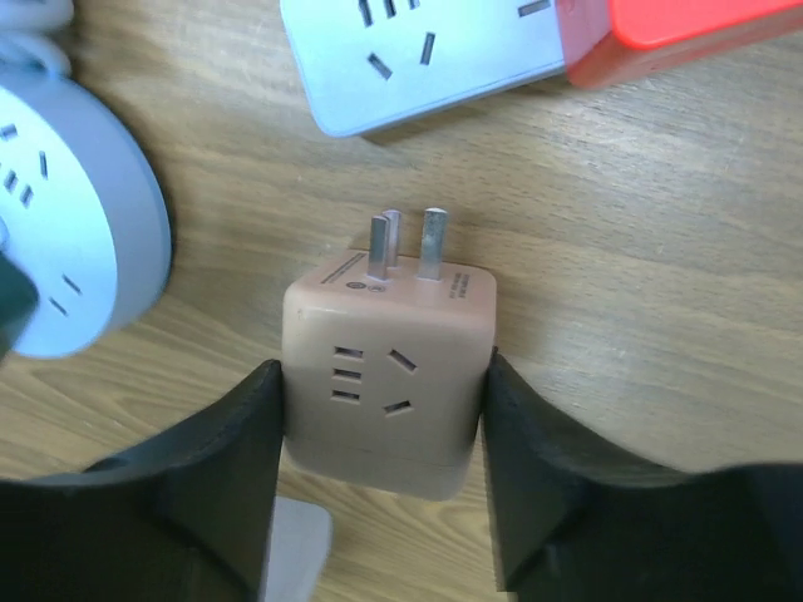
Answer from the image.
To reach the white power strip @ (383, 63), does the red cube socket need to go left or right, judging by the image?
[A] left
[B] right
[A]
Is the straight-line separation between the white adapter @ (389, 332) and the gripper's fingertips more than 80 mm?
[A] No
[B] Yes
[A]
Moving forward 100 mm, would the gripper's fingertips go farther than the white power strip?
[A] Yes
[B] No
[A]
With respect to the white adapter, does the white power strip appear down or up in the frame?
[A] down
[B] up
[B]
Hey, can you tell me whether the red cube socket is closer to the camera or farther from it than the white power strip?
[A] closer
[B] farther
[A]
